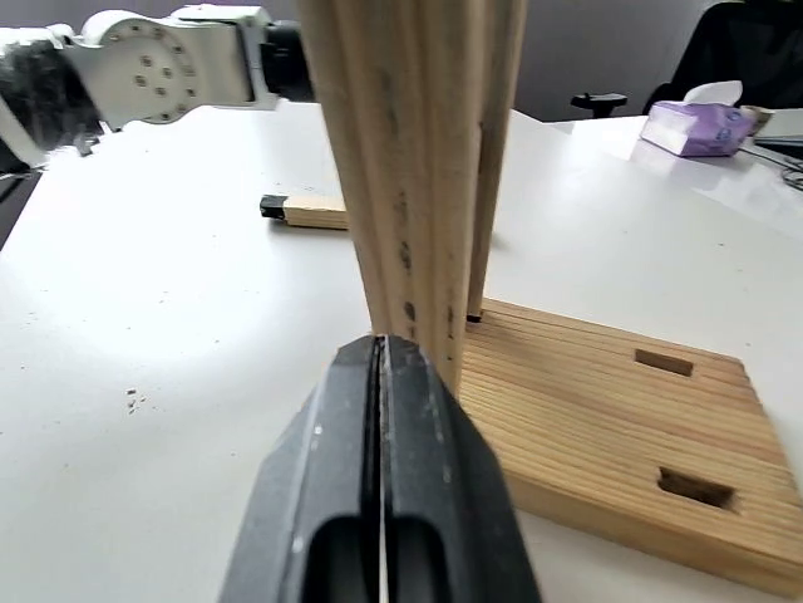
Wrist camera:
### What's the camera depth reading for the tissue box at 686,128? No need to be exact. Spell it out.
fifty-nine centimetres

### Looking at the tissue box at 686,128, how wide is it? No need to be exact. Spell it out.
eight centimetres

